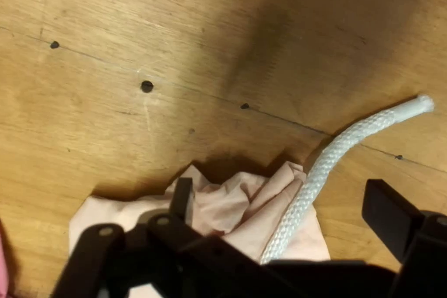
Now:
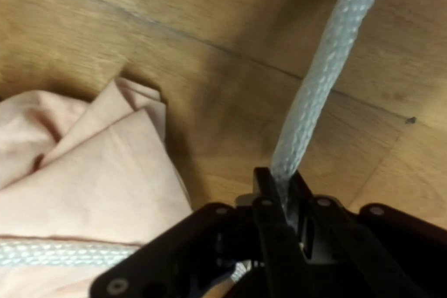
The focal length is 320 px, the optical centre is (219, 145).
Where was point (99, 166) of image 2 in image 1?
[279, 216]
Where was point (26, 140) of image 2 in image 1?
[239, 202]
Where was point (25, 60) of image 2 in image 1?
[224, 151]
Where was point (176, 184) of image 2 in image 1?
[316, 226]
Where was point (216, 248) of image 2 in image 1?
on the gripper
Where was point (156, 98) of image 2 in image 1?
[302, 170]
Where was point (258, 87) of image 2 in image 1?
[364, 161]
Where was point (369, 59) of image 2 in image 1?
[434, 141]
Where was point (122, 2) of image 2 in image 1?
[288, 117]
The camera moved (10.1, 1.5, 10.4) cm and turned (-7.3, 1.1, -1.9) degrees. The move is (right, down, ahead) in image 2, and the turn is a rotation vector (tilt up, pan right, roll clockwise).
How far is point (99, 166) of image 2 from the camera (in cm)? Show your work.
Match in image 1: (279, 216)
Lens distortion: small
Without the rotation = (279, 216) rotated by (7.3, -1.1, 1.9) degrees = (270, 176)
Parallax in x = 270 - 99 = 171 px
Pixels from centre = 270 - 219 = 51 px
Depth = (focal length * move right - pixels from centre * move ahead) / parallax = (320 * 10.1 - 51 * 10.4) / 171 = (3232 - 530.4) / 171 = 2701.6 / 171 = 15.8 cm
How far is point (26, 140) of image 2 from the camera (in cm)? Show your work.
Match in image 1: (239, 202)
Lens distortion: small
Without the rotation = (239, 202) rotated by (7.3, -1.1, 1.9) degrees = (231, 161)
Parallax in x = 231 - 26 = 205 px
Pixels from centre = 231 - 219 = 12 px
Depth = (focal length * move right - pixels from centre * move ahead) / parallax = (320 * 10.1 - 12 * 10.4) / 205 = (3232 - 124.8) / 205 = 3107.2 / 205 = 15.2 cm
